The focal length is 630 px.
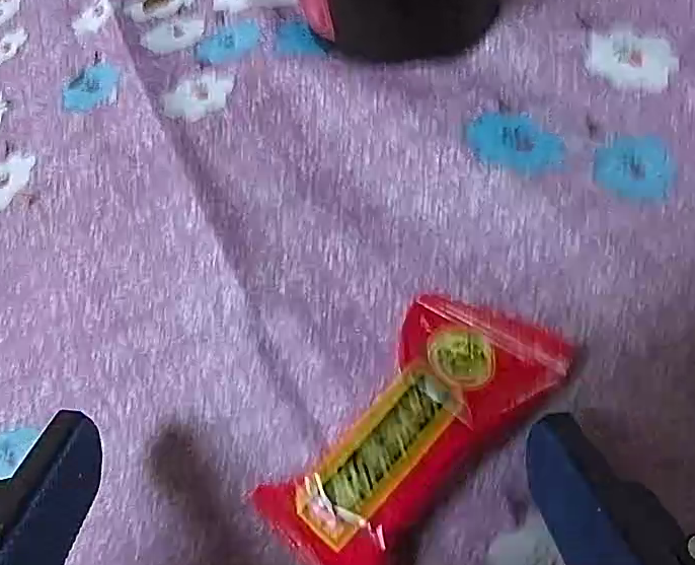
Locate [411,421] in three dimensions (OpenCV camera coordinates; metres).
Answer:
(0.012, 0.025, 0.111)

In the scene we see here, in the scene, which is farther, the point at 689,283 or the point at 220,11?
the point at 220,11

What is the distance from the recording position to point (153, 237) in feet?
0.50

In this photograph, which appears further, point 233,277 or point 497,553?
point 233,277

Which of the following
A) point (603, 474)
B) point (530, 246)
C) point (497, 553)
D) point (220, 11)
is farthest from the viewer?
point (220, 11)

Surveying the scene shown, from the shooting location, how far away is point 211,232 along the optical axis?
149mm

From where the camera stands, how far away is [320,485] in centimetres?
10.7

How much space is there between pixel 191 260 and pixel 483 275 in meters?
0.07

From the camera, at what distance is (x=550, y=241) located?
0.448ft

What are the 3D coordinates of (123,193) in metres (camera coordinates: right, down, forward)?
(-0.060, -0.024, 0.158)

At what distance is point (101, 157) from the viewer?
6.52 inches

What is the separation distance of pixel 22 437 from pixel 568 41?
0.18m

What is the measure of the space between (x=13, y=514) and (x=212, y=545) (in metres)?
0.05

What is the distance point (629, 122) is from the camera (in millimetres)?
145

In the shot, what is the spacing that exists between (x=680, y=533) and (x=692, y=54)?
0.441 feet

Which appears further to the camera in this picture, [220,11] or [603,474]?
[220,11]

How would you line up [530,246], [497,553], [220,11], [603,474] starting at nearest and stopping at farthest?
[603,474]
[497,553]
[530,246]
[220,11]

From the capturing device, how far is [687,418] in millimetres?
117

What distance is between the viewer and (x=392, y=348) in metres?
0.13

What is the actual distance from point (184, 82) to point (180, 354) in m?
0.08

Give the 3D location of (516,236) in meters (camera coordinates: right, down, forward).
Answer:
(0.038, -0.010, 0.138)

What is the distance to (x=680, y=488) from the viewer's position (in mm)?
111
